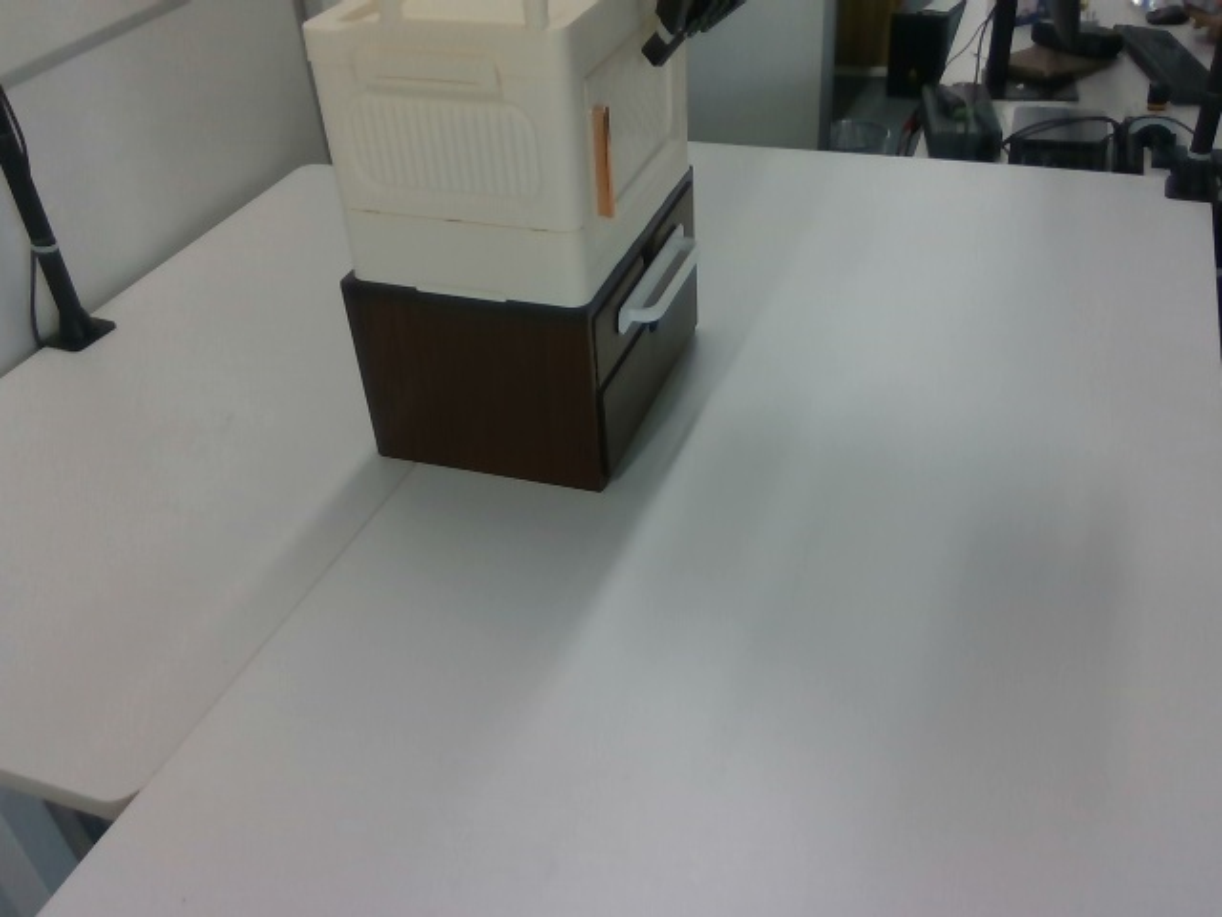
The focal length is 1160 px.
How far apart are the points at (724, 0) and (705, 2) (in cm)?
2.5
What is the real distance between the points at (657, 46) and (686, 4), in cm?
7.1
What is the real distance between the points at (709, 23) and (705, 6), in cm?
5.0
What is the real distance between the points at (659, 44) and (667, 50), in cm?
1.0
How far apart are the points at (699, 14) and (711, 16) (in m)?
0.021
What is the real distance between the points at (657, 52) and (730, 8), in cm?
8.0
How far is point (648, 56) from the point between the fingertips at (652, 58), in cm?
0.7
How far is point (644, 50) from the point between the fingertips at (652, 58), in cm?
1.1
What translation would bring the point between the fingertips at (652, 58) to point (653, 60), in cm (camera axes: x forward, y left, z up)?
-1.1, -0.1, -0.6
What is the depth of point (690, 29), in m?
1.071
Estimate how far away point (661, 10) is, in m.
1.039
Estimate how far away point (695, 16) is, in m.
1.043
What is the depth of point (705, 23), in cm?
108.1
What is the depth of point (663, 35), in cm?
107.2
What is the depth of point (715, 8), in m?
1.053
